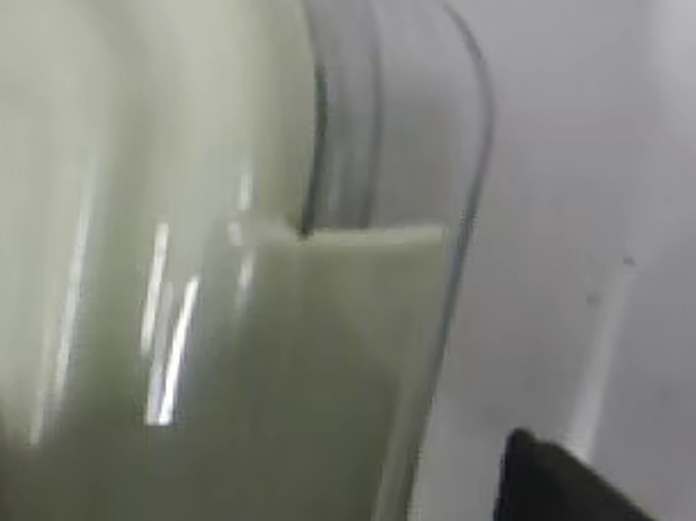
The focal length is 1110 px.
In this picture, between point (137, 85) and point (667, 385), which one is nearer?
point (137, 85)

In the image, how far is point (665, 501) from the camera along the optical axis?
0.444 feet

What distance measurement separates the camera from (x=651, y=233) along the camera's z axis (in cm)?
13.3

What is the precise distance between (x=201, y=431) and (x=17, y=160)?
0.101 ft

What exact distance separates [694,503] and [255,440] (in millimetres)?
59

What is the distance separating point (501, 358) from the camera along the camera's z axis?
148 millimetres

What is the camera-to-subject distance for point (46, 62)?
0.099 m

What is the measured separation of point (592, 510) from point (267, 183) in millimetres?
41

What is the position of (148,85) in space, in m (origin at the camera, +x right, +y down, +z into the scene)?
(-0.017, -0.015, 0.096)

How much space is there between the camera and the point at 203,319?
3.78 inches

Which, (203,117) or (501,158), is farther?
(501,158)

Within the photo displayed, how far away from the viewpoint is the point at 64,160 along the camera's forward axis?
3.85 inches

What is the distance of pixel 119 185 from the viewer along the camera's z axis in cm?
9.6

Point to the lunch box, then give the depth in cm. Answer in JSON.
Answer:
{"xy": [112, 340], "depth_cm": 9.8}

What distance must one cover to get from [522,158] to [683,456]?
0.133 ft

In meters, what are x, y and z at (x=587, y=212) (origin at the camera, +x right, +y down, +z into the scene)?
(0.029, -0.006, 0.139)

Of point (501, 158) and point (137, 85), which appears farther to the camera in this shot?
point (501, 158)

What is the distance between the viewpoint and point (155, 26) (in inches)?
3.85
